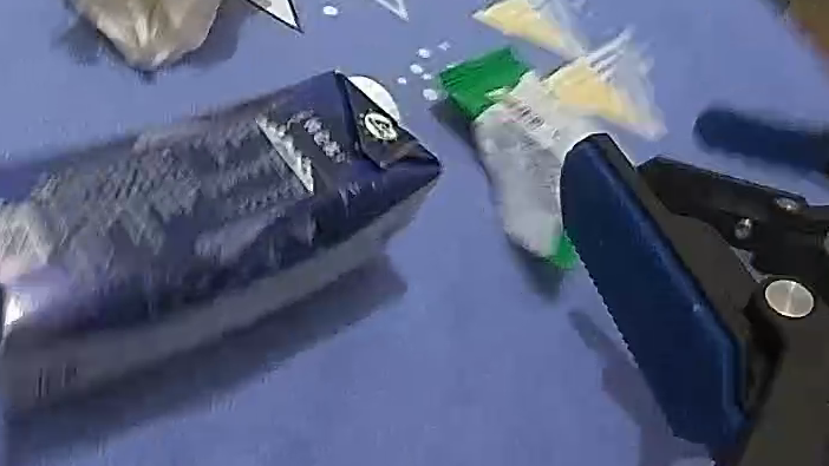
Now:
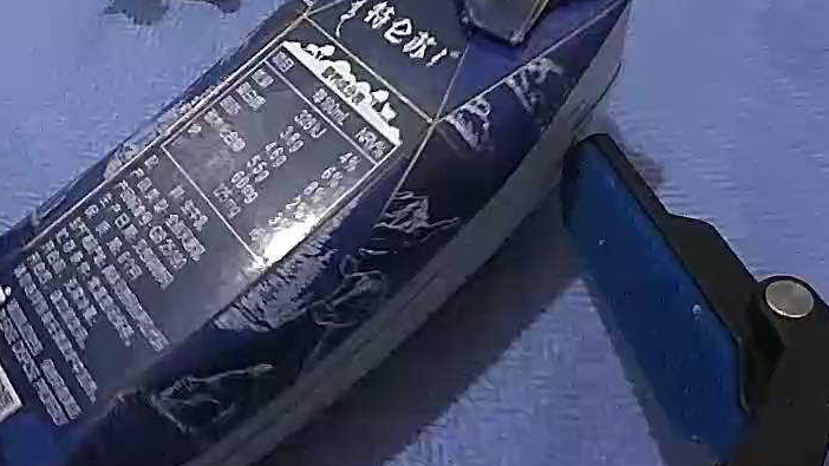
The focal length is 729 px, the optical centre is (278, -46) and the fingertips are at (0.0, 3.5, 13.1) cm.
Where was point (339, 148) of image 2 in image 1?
[279, 184]
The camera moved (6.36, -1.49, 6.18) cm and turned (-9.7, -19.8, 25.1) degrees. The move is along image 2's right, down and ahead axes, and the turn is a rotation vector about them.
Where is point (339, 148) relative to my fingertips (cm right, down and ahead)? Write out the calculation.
Match in image 1: (279, 184)
Lens distortion: small
Without the rotation = (279, 184) rotated by (9.7, 19.8, -25.1) degrees = (607, -10)
Disparity in x = 607 - 339 = 268 px
Pixels from centre = 607 - 278 = 329 px
Depth = (focal length * move right - pixels from centre * move ahead) / disparity = (729 * 6.36 - 329 * 6.18) / 268 = (4636.44 - 2033.22) / 268 = 2603.22 / 268 = 9.7 cm
Right of the camera = (x - centre x) * depth / focal length = (339 - 278) * 9.7 / 729 = 0.8 cm
Down from the camera = (y - centre y) * depth / focal length = (148 - (-46)) * 9.7 / 729 = 2.6 cm
From the fingertips = (right, down, depth) - fingertips = (0.8, 2.6, 9.7) - (0.0, 3.5, 13.1) = (0.8, -0.9, -3.4) cm
Between the fingers? maybe
